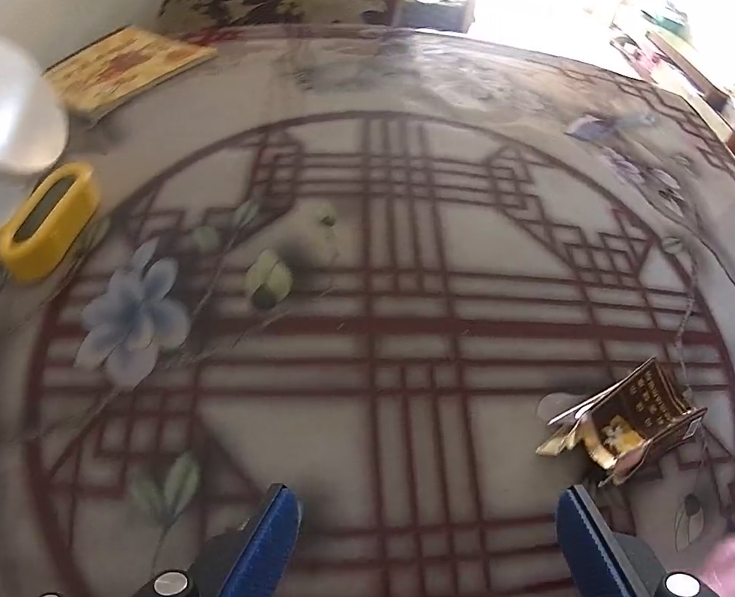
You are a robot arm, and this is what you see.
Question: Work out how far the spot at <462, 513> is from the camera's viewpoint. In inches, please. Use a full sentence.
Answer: The distance from the camera to the spot at <462, 513> comes out to 7.0 inches.

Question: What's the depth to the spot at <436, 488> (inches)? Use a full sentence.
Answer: The distance from the camera to the spot at <436, 488> is 7.2 inches.

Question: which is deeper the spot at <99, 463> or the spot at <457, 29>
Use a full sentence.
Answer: Looking at the spot at <99, 463> and the spot at <457, 29>, the one further back is the spot at <457, 29>.

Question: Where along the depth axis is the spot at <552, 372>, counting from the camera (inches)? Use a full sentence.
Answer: The spot at <552, 372> appears at a camera distance of 8.8 inches.

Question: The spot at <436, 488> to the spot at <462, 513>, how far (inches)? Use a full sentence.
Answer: The estimated distance from the spot at <462, 513> to the spot at <436, 488> is 0.6 inches.

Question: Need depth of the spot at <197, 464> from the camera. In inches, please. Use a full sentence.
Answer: The range from the camera to the spot at <197, 464> is 7.2 inches.

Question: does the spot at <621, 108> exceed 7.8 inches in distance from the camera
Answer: yes

